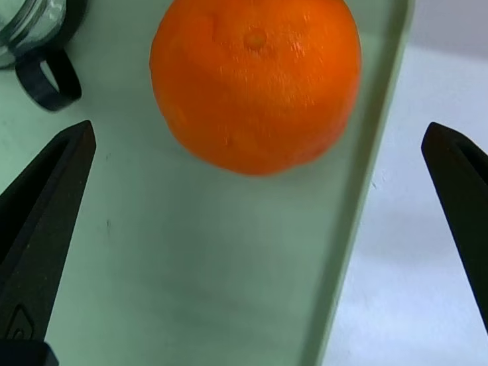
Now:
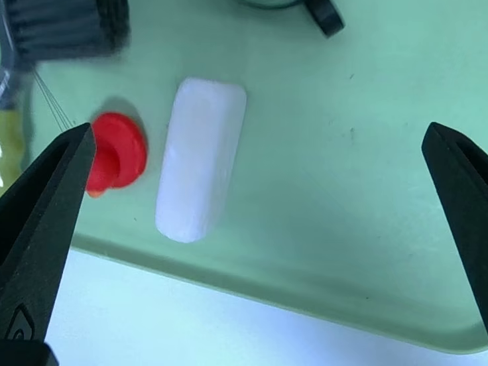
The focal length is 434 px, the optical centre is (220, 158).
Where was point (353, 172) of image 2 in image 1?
[108, 274]
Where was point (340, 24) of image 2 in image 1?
[75, 94]
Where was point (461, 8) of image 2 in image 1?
hidden
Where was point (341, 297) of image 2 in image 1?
out of view
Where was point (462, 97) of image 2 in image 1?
[231, 189]
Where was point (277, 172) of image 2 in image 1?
hidden
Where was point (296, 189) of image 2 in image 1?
hidden
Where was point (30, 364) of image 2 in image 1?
on the gripper
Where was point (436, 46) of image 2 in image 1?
hidden
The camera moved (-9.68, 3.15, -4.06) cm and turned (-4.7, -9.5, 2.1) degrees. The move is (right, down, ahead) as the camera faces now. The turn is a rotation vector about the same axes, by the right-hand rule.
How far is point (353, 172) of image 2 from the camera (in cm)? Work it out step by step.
Match in image 1: (108, 274)
Lens distortion: small
Corrected for the turn = (108, 274) rotated by (4.7, 9.5, -2.1) degrees = (187, 236)
Parallax in x = 187 − 353 = -166 px
Pixels from centre = 187 − 220 = -33 px
Depth = (focal length × move right − pixels from centre × move ahead) / parallax = (434 × (-9.68) − (-33) × (-4.06)) / (-166) = (-4201.12 − 133.98) / (-166) = -4335.1 / (-166) = 26.1 cm
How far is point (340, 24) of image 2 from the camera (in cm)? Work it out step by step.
Match in image 1: (75, 94)
Lens distortion: small
Corrected for the turn = (75, 94) rotated by (4.7, 9.5, -2.1) degrees = (147, 64)
Parallax in x = 147 − 340 = -193 px
Pixels from centre = 147 − 220 = -73 px
Depth = (focal length × move right − pixels from centre × move ahead) / parallax = (434 × (-9.68) − (-73) × (-4.06)) / (-193) = (-4201.12 − 296.38) / (-193) = -4497.5 / (-193) = 23.3 cm
